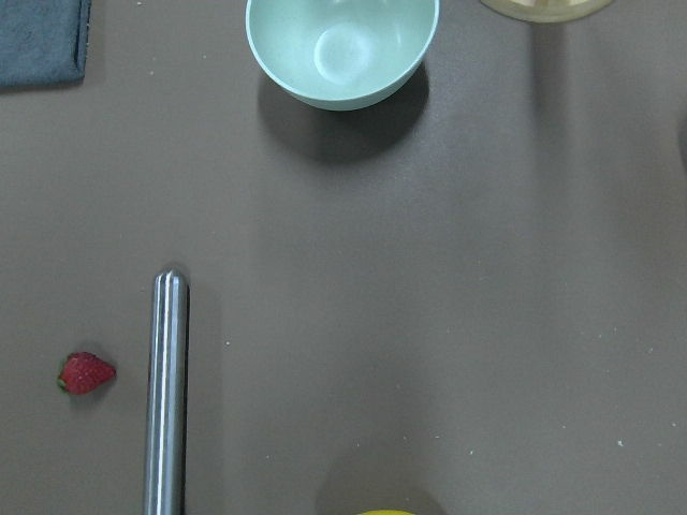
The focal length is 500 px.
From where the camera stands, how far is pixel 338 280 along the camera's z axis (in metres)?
0.37

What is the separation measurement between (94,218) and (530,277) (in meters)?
0.34

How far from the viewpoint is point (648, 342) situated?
1.100 feet

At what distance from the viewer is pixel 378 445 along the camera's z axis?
0.34m

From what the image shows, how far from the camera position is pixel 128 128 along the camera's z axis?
1.338 feet

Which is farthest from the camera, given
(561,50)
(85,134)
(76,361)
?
(85,134)

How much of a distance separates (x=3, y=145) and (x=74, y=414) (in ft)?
0.77

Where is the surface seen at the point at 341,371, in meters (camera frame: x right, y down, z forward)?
(-0.002, 0.083, 0.356)

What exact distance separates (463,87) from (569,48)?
0.08 metres

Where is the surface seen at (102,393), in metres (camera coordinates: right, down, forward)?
(-0.182, 0.103, 0.373)

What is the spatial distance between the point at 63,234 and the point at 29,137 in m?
0.09

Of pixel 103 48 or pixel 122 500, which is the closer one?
pixel 122 500

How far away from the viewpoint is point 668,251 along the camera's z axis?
343 mm

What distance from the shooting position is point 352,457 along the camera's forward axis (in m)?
0.34

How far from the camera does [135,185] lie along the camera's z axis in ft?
1.31

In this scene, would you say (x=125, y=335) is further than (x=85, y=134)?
No

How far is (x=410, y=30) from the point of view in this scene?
0.36 m

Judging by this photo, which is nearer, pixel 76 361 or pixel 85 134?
pixel 76 361

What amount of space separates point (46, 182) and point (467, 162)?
1.113 feet

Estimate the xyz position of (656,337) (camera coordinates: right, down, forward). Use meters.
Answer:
(0.211, 0.055, 0.335)

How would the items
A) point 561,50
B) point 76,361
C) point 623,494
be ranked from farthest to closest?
point 561,50
point 76,361
point 623,494

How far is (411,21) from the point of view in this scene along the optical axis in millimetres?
363

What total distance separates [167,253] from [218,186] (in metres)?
0.07
